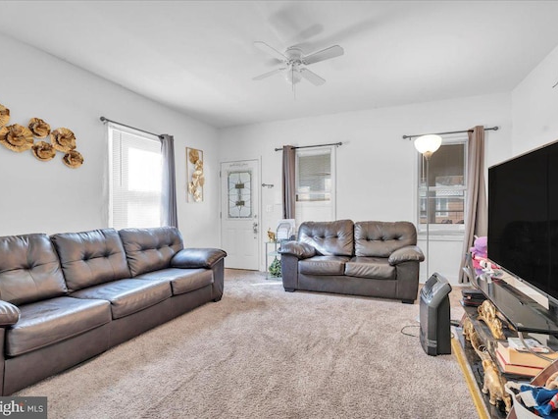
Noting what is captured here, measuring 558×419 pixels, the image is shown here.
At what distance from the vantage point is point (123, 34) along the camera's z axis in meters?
2.62

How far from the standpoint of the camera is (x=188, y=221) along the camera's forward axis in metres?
4.91

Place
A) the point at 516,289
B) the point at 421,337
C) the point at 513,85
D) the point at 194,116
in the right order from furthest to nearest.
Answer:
the point at 194,116
the point at 513,85
the point at 421,337
the point at 516,289

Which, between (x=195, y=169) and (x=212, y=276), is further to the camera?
(x=195, y=169)

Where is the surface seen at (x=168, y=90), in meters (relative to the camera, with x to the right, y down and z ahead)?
(-1.43, -1.54, 3.85)

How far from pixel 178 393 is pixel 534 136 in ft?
13.8

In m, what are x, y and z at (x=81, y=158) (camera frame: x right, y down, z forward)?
(-2.15, -0.56, 3.30)

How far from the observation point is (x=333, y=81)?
3550 mm

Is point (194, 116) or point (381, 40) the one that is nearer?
point (381, 40)

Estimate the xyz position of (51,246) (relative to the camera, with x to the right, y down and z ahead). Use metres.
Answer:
(-1.92, 0.32, 2.58)

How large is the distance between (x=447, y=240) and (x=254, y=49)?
11.7ft

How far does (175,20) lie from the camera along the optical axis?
2.40m

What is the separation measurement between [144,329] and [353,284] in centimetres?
227

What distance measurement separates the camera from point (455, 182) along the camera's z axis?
4.15 metres

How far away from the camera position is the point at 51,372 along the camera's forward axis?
75.7 inches

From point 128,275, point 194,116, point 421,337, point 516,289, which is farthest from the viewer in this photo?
point 194,116

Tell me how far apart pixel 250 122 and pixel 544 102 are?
4095 millimetres

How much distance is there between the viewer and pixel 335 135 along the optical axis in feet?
15.7

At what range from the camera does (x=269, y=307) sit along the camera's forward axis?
10.6 ft

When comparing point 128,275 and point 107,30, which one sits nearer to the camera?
point 107,30

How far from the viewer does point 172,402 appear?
166 cm

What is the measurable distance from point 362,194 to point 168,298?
124 inches

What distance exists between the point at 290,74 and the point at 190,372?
2712 mm
